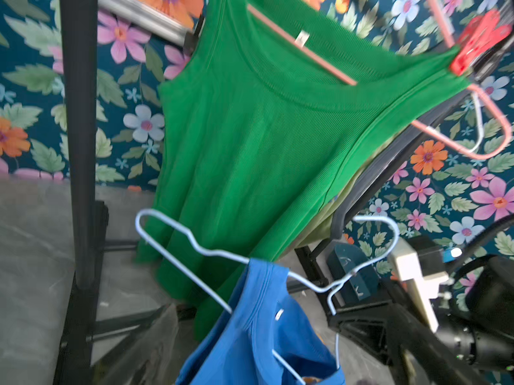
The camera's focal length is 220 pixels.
Input: Should you shift left or right to be lined up with the blue fabric at x=233, y=357? Tell me briefly.
Output: The blue fabric at x=233, y=357? left.
Input: Work out how the tool tip must move in its own frame to touch the red clothespin. Use centimeters. Answer in a sentence.
Output: I'd say 17.0 centimetres right, 11.9 centimetres up and 16.0 centimetres forward.
Input: How much more must the gripper move forward for its fingers to be level with the blue fabric at x=233, y=357? Use centimeters. Tell me briefly.
Output: 7.9 centimetres in the pointing direction.
Input: Measure how far the blue fabric at x=233, y=357 sits above or below the gripper's centerline in the wrist view. Use centimeters. Answer in a sentence.
Output: Moving 18.2 centimetres down aligns it.
